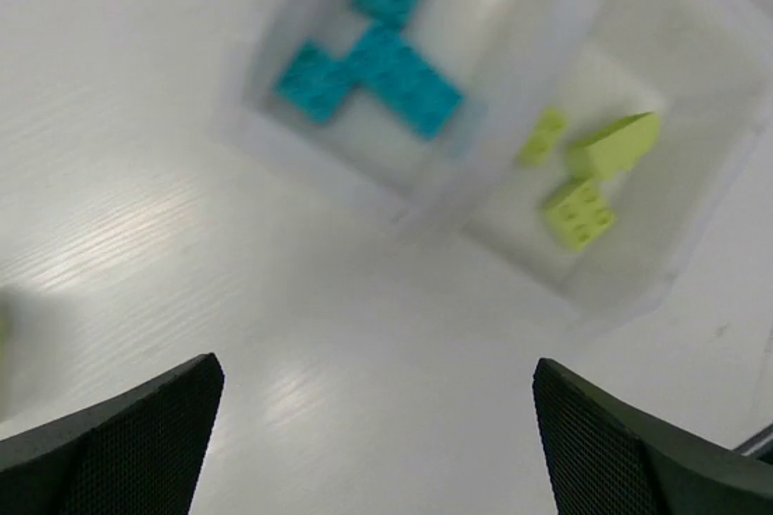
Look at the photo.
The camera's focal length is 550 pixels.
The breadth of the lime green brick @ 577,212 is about 33 mm.
